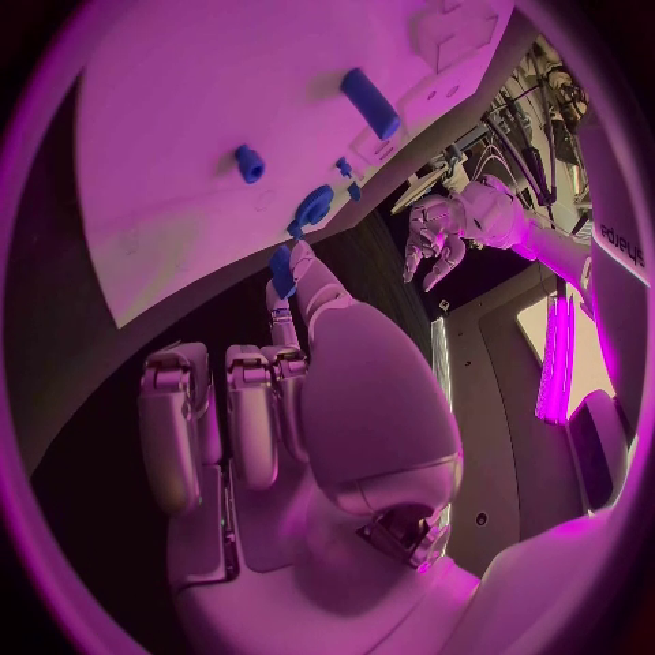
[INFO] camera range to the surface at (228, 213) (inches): 5.1
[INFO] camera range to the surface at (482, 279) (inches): 87.6
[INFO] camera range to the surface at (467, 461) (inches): 39.5
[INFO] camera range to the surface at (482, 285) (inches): 88.7
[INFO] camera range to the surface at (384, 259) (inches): 76.0
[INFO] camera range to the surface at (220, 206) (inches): 4.5
